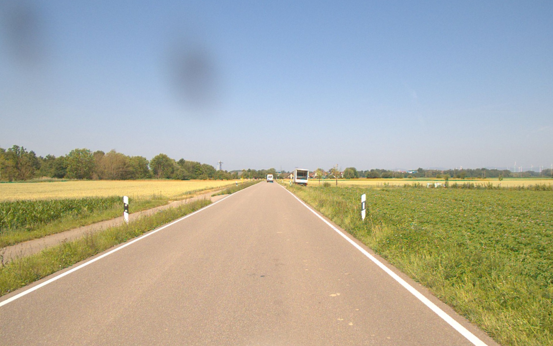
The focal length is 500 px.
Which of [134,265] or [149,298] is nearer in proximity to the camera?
[149,298]

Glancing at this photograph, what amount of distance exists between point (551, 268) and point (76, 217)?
2002 cm

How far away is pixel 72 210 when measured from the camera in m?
25.7

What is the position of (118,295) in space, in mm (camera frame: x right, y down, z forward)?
(-2132, 1572, 6778)

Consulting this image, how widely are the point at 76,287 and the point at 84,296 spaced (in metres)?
0.73

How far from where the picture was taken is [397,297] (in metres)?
6.51

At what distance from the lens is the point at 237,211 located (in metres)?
23.2

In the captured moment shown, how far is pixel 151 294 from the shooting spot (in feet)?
22.1

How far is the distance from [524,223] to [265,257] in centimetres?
1238

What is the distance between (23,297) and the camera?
6.91 m

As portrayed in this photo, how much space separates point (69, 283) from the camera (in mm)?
7745

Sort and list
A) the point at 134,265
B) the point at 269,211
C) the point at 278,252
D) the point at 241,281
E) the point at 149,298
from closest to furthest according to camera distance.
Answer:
1. the point at 149,298
2. the point at 241,281
3. the point at 134,265
4. the point at 278,252
5. the point at 269,211

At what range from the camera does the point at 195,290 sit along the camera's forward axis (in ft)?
22.4

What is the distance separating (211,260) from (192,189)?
53.3 metres

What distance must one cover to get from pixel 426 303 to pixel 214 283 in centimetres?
297

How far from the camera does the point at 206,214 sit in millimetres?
21747

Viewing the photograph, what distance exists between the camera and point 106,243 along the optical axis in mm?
11639

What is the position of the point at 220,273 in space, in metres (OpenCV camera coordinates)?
(-0.91, 1.53, 8.03)

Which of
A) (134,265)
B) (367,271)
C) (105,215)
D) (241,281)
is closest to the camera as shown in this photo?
(241,281)

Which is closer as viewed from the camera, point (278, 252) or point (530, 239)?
point (278, 252)

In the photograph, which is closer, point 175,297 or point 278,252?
point 175,297

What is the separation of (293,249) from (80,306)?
5.24 m

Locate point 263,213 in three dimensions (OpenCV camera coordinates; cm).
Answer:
(-57, 163, 2127)
